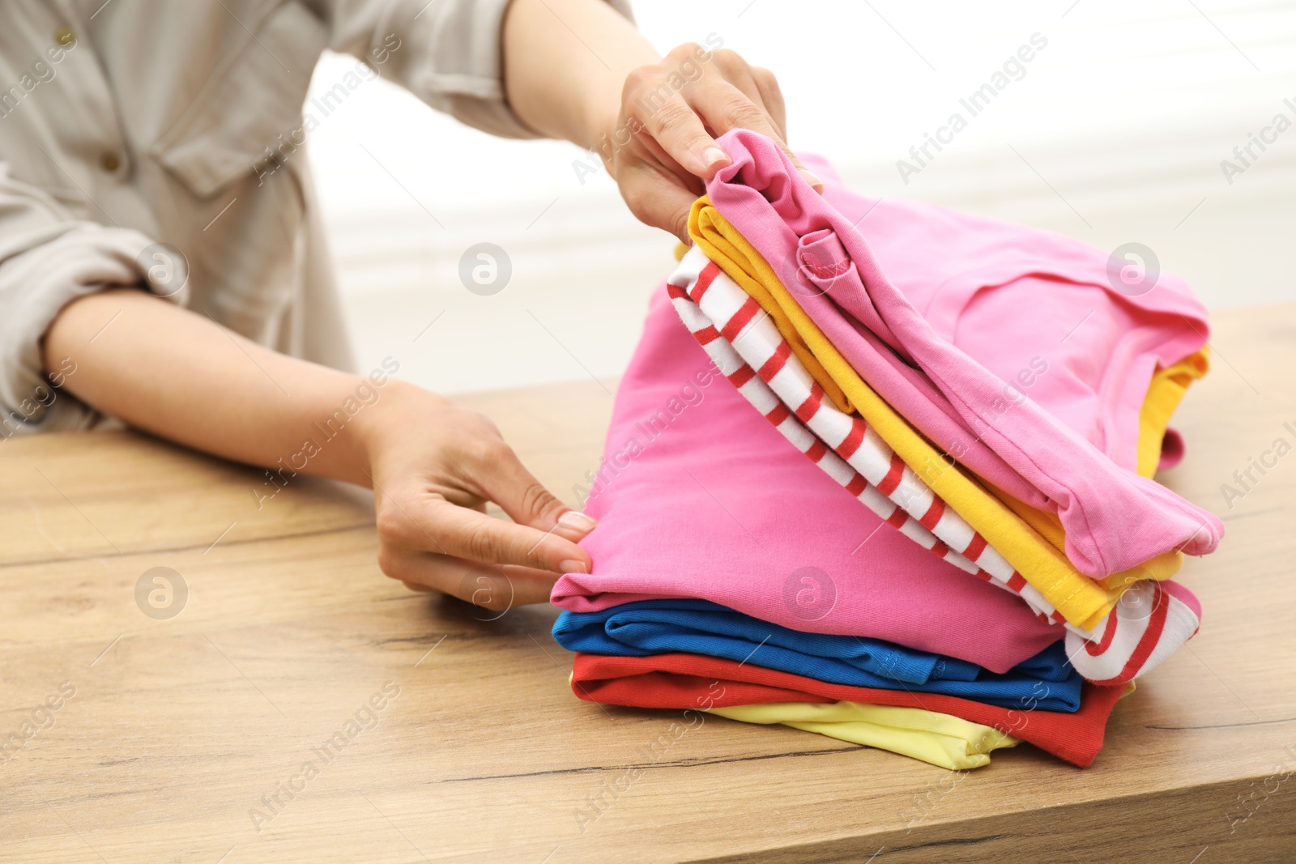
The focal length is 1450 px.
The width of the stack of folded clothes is 26 cm.
